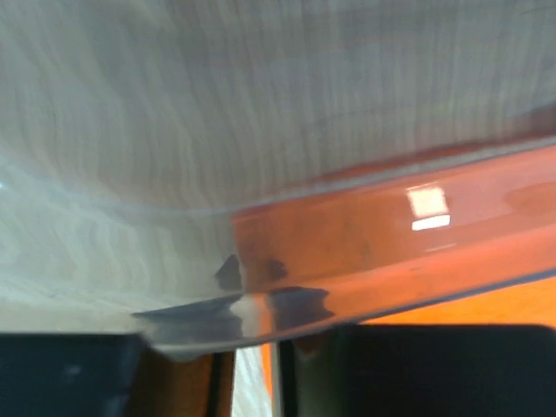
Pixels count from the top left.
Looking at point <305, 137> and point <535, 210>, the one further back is point <535, 210>.
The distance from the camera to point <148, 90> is 113 mm.
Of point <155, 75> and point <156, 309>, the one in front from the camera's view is point <155, 75>.
